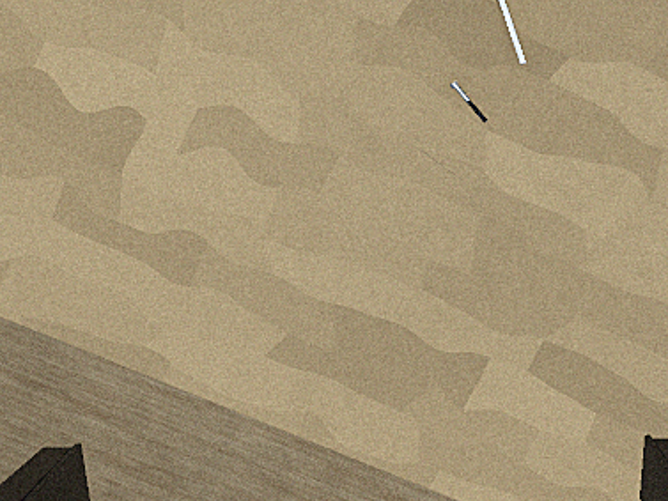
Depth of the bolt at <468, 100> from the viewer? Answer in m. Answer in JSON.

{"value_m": 0.366}

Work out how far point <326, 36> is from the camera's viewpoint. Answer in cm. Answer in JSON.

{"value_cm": 37.4}

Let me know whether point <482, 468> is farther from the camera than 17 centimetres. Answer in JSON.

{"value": true}

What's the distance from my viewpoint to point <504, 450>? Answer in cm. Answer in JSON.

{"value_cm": 42.2}

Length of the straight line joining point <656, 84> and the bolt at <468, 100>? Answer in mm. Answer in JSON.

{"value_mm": 101}

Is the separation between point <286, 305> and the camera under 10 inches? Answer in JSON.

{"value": false}

